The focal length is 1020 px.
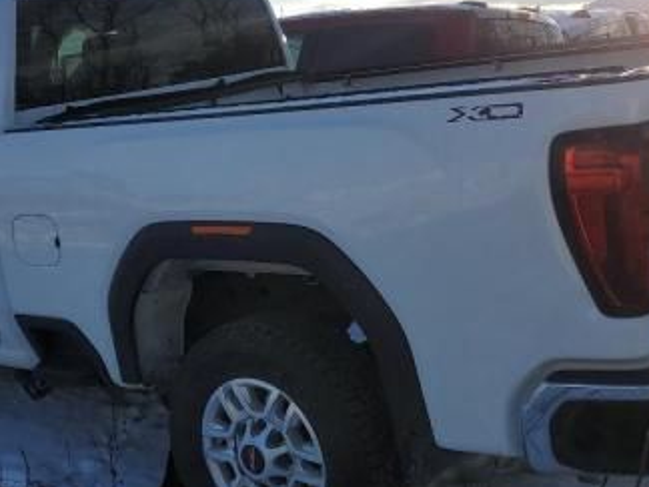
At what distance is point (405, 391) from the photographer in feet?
9.12

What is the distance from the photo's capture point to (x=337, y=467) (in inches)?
116

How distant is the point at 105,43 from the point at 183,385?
161 cm

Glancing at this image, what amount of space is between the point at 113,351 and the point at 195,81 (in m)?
1.53

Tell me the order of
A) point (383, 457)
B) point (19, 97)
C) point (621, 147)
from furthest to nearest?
1. point (19, 97)
2. point (383, 457)
3. point (621, 147)

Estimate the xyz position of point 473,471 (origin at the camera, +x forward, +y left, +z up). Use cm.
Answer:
(390, -56, -86)

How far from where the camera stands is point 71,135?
3323 mm

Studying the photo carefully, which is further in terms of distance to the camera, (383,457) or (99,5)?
(99,5)

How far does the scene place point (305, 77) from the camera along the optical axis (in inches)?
184

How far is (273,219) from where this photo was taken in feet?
9.44

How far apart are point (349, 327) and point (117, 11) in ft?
6.15

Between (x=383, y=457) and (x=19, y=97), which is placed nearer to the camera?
(x=383, y=457)

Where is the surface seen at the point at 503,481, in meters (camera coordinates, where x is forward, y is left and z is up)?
(3.81, -0.66, -0.88)

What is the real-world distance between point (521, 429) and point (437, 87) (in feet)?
2.99

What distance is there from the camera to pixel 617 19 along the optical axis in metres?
11.9

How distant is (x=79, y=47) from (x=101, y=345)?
128 centimetres

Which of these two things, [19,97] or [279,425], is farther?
[19,97]

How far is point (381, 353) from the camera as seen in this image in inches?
110

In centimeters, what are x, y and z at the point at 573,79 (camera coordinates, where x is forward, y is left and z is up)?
(248, -58, 39)

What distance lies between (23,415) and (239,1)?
220 centimetres

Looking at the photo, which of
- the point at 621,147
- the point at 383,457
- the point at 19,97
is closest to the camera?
the point at 621,147

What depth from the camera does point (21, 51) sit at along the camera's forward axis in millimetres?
3745

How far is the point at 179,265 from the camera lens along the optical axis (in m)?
3.28
